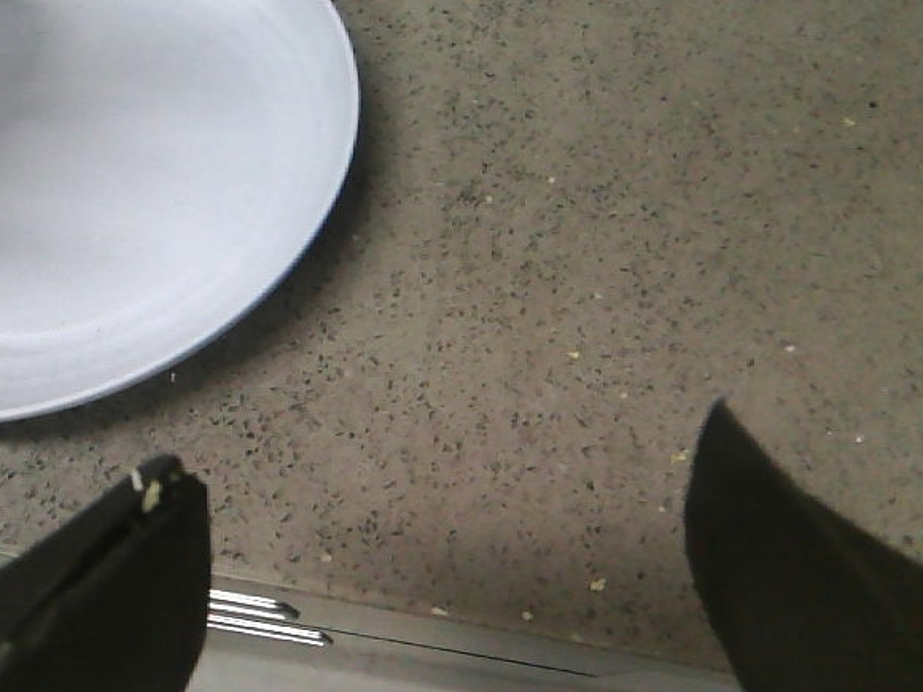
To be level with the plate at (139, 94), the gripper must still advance 22.0cm.
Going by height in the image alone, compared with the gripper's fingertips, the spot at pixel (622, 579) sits lower.
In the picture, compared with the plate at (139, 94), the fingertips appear lower.
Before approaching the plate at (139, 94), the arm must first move 11.8cm left and 3.5cm up.
